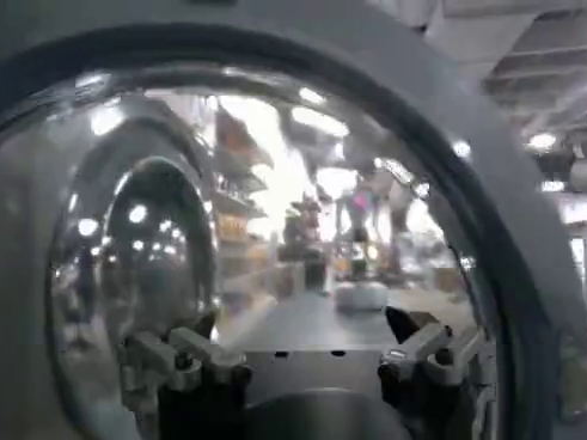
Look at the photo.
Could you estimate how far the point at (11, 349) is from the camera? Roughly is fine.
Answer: Depth: 39 cm.
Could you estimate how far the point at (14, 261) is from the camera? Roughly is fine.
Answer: Depth: 40 cm.
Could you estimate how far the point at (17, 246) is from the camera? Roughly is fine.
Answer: Depth: 40 cm.
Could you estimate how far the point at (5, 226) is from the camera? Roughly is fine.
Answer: Depth: 39 cm.
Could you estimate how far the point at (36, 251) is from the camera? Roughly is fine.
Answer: Depth: 42 cm.
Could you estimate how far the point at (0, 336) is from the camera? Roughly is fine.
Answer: Depth: 38 cm.
